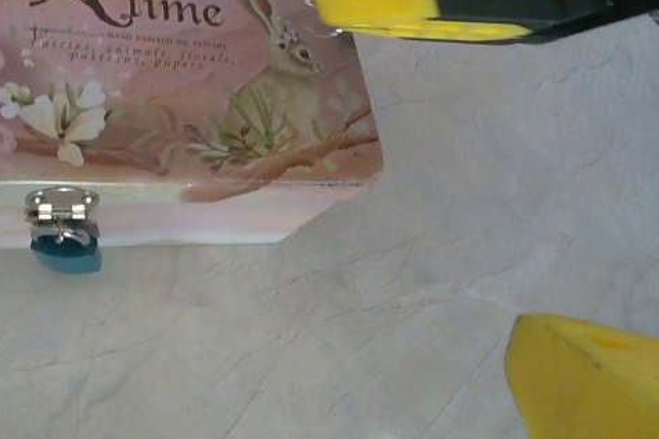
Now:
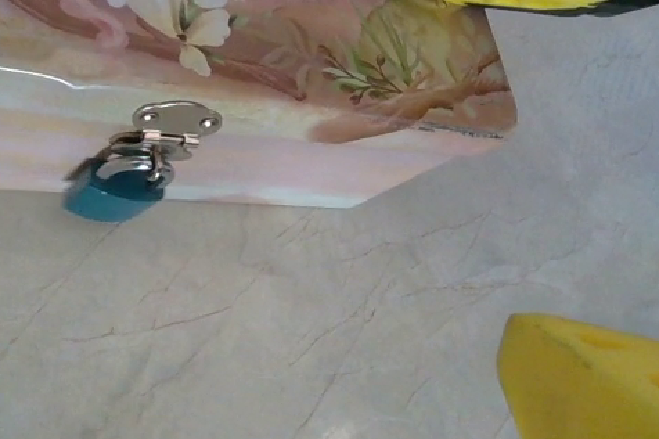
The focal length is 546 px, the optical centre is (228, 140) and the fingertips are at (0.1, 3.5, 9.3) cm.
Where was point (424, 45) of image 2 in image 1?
[291, 110]
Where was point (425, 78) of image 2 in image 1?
[288, 140]
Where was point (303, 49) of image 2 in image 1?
[170, 130]
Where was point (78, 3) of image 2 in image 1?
out of view
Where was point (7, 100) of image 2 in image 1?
out of view
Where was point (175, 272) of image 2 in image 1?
[110, 308]
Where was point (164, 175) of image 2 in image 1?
[71, 237]
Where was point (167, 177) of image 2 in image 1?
[78, 238]
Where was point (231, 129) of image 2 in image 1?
[111, 201]
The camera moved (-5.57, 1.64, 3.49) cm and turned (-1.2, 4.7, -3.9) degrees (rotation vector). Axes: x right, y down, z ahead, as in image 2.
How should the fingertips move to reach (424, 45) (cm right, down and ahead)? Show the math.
In image 1: (291, 110)
Lens distortion: small
Corrected for the turn = (291, 110) rotated by (1.2, -4.7, 3.9) degrees = (248, 102)
Parallax in x = 248 − 424 = -176 px
Pixels from centre = 248 − 228 = 20 px
Depth = (focal length × move right − pixels from centre × move ahead) ÷ parallax = (546 × (-5.57) − 20 × 3.49) ÷ (-176) = (-3041.22 − 69.8) ÷ (-176) = -3111.02 ÷ (-176) = 17.7 cm
Right of the camera = (x − centre x) × depth ÷ focal length = (424 − 228) × 17.7 ÷ 546 = 6.4 cm
Down from the camera = (y − centre y) × depth ÷ focal length = (45 − 140) × 17.7 ÷ 546 = -3.1 cm
Offset = (right, down, depth) − fingertips = (6.4, -3.1, 17.7) − (0.1, 3.5, 9.3) = (6.3, -6.6, 8.4) cm
Would the fingertips close on that exact spot? no
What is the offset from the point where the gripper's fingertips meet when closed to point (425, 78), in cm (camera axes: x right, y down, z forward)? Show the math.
In image 1: (288, 140)
Lens distortion: small
Corrected for the turn = (288, 140) rotated by (1.2, -4.7, 3.9) degrees = (243, 131)
Parallax in x = 243 − 425 = -182 px
Pixels from centre = 243 − 228 = 15 px
Depth = (focal length × move right − pixels from centre × move ahead) ÷ parallax = (546 × (-5.57) − 15 × 3.49) ÷ (-182) = (-3041.22 − 52.35) ÷ (-182) = -3093.57 ÷ (-182) = 17.0 cm
Right of the camera = (x − centre x) × depth ÷ focal length = (425 − 228) × 17.0 ÷ 546 = 6.1 cm
Down from the camera = (y − centre y) × depth ÷ focal length = (78 − 140) × 17.0 ÷ 546 = -1.9 cm
Offset = (right, down, depth) − fingertips = (6.1, -1.9, 17.0) − (0.1, 3.5, 9.3) = (6.0, -5.4, 7.7) cm
Would the fingertips close on that exact spot? no
